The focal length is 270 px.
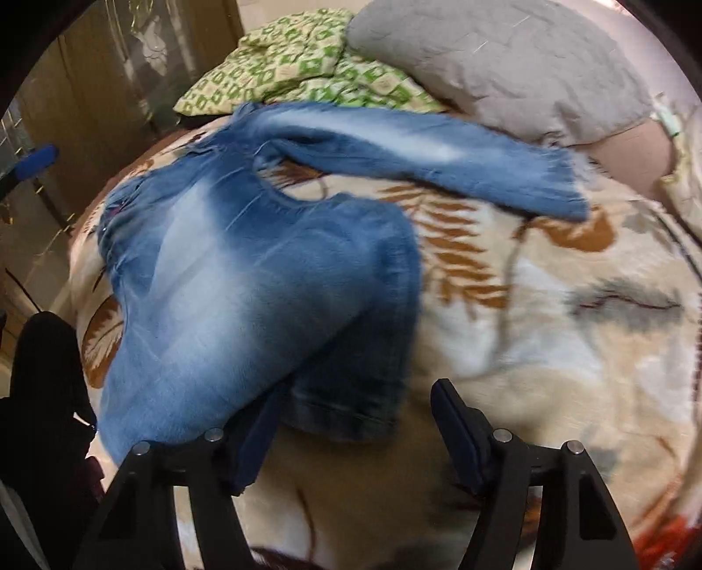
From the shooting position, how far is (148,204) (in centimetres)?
21.9

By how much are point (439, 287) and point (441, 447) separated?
96mm

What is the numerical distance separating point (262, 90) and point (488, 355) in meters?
0.60

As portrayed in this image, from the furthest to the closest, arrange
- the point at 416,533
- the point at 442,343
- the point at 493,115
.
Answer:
the point at 493,115
the point at 442,343
the point at 416,533

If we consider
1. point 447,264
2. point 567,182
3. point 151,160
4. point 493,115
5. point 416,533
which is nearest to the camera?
point 416,533

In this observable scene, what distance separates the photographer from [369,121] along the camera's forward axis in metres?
0.29

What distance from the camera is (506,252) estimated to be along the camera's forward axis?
17.7 cm

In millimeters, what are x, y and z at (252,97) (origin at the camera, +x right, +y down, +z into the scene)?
(-219, -452, 413)

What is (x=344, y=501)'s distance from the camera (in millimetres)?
102

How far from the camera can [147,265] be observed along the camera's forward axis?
0.18m

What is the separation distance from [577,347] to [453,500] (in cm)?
9.2

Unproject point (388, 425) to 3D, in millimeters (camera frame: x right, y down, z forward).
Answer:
(15, 54, 117)

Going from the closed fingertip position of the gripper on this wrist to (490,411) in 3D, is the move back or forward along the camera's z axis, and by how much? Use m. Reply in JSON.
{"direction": "back", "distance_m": 0.031}

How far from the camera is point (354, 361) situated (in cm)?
12.5

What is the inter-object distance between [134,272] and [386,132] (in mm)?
314

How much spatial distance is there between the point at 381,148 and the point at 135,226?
10.53 inches

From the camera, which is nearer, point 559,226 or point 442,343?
point 442,343

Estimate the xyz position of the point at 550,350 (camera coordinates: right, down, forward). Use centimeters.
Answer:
(8.9, 1.9, 9.9)

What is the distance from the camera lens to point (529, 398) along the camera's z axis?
93mm

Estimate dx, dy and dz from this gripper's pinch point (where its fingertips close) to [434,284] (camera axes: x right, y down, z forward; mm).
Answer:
(49, -52, 36)

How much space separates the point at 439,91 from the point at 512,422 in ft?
1.56

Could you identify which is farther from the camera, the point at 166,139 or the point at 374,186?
the point at 166,139

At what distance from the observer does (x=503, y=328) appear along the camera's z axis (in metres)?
0.14

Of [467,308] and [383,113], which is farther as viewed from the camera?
[383,113]

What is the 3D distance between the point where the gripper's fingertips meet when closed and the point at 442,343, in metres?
0.05

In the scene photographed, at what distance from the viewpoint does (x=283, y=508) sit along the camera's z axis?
0.10 metres

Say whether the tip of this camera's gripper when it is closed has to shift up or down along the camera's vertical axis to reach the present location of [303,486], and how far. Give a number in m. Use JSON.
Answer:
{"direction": "down", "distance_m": 0.048}
